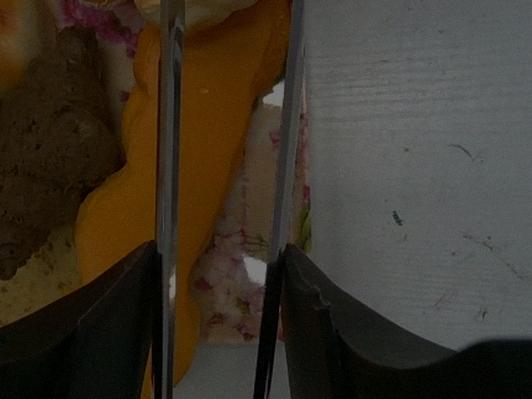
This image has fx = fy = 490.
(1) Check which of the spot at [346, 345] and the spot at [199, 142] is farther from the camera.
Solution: The spot at [199, 142]
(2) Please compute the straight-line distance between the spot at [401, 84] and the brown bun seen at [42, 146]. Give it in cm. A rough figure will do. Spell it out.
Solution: Seventeen centimetres
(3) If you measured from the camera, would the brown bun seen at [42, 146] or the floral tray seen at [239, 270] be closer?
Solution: The brown bun
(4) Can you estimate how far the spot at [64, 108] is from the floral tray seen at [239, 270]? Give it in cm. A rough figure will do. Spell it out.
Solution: Twelve centimetres
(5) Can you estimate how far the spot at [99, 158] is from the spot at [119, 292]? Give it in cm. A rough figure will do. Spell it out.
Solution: Thirteen centimetres
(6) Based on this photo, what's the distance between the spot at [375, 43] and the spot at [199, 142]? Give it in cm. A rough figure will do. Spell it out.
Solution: Ten centimetres
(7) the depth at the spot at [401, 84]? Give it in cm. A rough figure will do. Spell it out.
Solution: Twenty-four centimetres
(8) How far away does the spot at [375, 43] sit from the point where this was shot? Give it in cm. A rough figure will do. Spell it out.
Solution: Twenty-four centimetres
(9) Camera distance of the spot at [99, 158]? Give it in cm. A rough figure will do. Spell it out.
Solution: Twenty-one centimetres
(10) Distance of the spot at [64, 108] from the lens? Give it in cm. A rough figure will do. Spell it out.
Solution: Twenty-one centimetres
